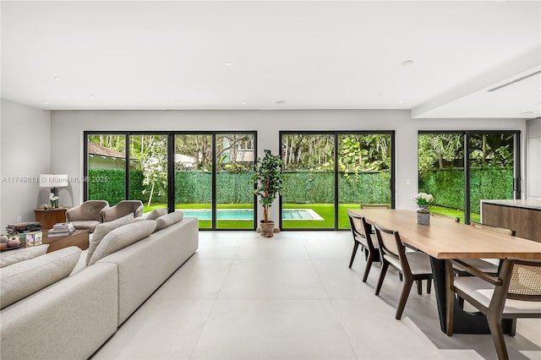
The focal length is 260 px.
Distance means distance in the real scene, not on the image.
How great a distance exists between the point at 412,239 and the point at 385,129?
168 inches

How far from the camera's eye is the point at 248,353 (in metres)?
1.86

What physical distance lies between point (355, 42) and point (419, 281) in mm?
2682

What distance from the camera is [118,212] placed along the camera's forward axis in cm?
519

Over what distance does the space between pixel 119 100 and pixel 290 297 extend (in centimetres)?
486

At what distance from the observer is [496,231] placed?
260 centimetres

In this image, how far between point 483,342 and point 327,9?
2.99m

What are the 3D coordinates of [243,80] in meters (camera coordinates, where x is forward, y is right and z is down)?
(4.07, -0.43, -1.54)

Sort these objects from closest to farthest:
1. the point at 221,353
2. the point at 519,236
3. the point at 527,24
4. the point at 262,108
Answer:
1. the point at 221,353
2. the point at 527,24
3. the point at 519,236
4. the point at 262,108

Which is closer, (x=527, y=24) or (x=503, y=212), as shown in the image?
(x=527, y=24)

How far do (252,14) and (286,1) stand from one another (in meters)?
0.36

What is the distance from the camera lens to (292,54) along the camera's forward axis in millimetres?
3195

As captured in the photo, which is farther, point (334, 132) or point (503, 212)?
point (334, 132)

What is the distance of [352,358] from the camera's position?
181 centimetres

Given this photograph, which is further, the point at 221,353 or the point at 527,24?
the point at 527,24

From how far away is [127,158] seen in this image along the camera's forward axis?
19.8ft

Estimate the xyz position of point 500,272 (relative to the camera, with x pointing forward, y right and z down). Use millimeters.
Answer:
(1652, 1454, 584)

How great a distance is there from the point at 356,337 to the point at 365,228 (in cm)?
135

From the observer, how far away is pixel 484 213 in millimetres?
4801

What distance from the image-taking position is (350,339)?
6.65ft

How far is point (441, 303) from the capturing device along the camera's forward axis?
210cm

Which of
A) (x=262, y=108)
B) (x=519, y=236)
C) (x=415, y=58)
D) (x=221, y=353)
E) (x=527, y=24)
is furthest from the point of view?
(x=262, y=108)

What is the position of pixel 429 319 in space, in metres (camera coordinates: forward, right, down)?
(2.31, 1.41, 1.23)
